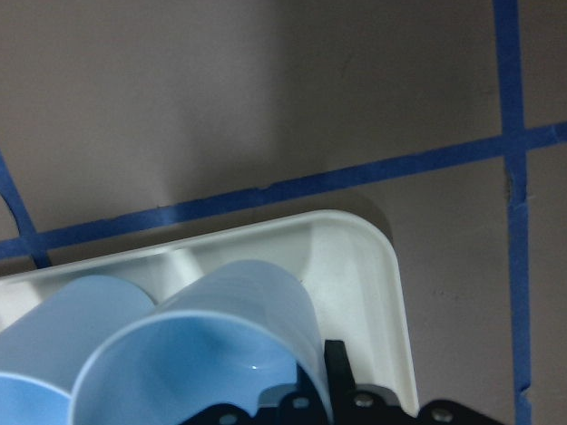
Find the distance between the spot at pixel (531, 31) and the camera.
About 17.8 cm.
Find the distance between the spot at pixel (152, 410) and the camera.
About 16.1 cm.
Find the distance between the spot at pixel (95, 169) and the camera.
About 20.2 cm.
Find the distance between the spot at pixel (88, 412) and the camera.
About 13.7 cm.
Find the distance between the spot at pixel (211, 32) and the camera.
About 18.0 cm.
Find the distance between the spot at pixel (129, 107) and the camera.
About 19.2 cm.
